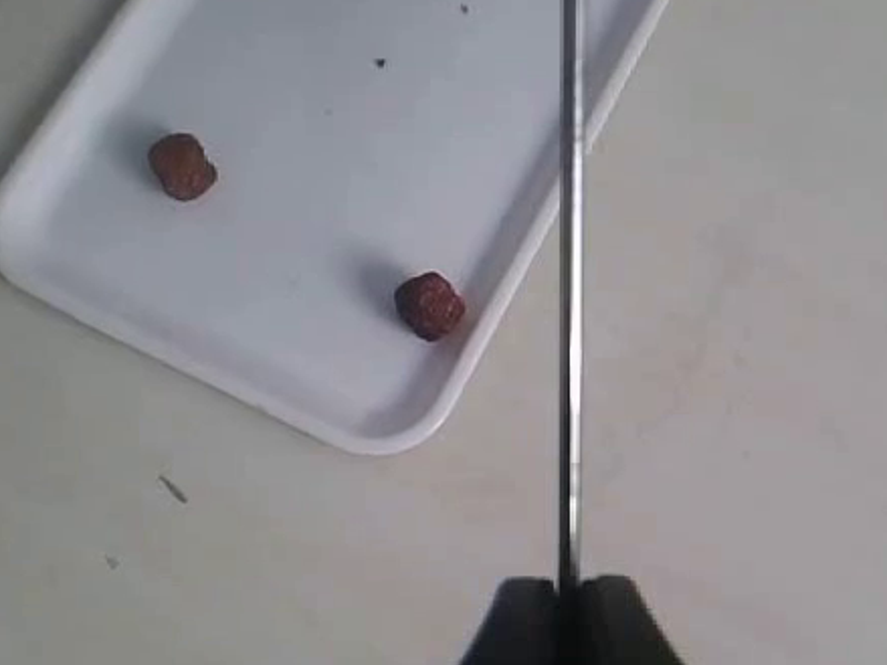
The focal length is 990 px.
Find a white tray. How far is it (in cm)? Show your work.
Location: (368, 176)
Endpoints: (115, 23), (542, 236)
Size in pixels = sqrt((542 - 115)^2 + (236 - 23)^2) = 477 px
Actual size: about 19.4 cm
Distance from the camera = focal length * actual size / size in pixels = 990 * 19.4 / 477 = 40.3 cm
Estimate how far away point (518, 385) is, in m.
0.386
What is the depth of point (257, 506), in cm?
37.2
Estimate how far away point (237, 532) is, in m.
0.369
